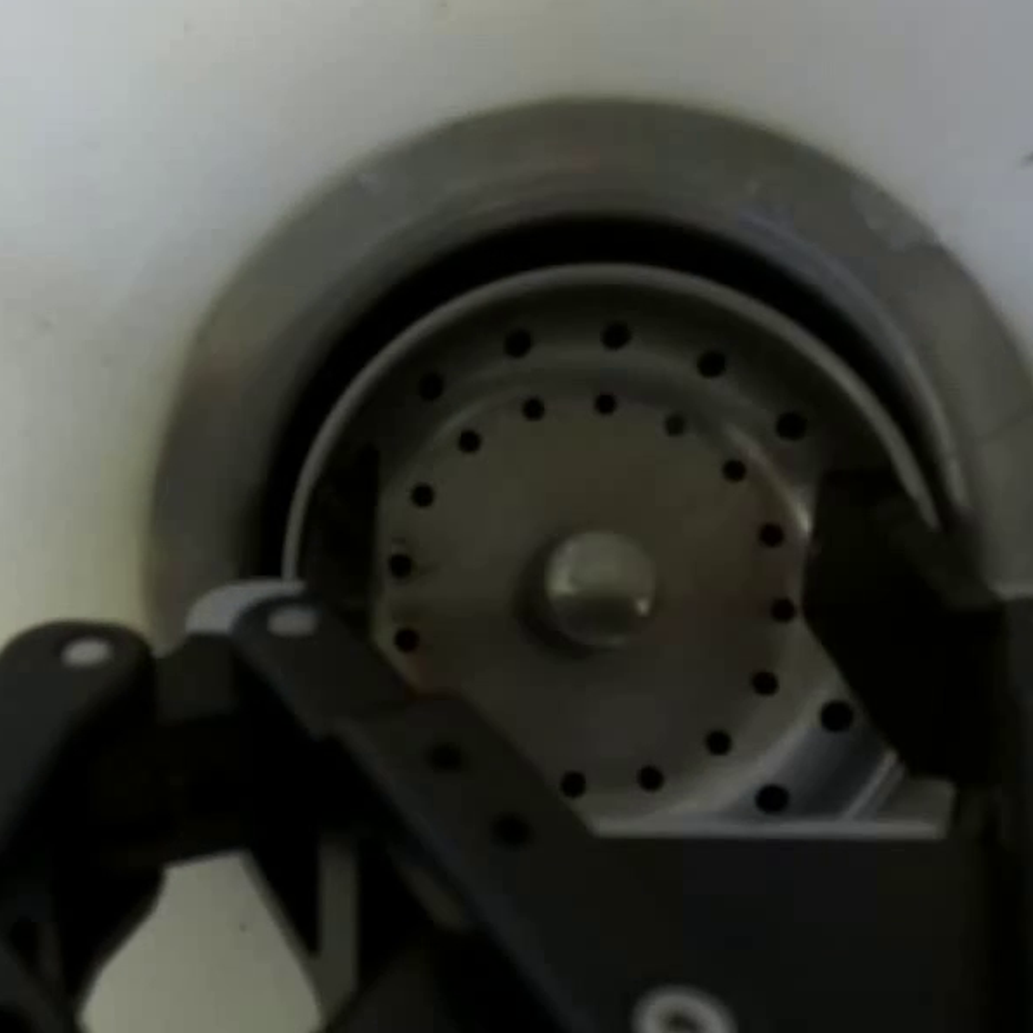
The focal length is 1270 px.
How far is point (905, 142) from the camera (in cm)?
15.2
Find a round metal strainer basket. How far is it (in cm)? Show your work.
Pixel: (578, 446)
Edges: (391, 341), (843, 683)
Size in pixels = √((843 - 391)² + (683 - 341)²) = 567 px
Actual size ≈ 7.0 cm
Depth = focal length · actual size / size in pixels = 1270 · 7.0 / 567 = 15.7 cm
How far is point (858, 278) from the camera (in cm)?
15.3
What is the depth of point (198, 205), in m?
0.155
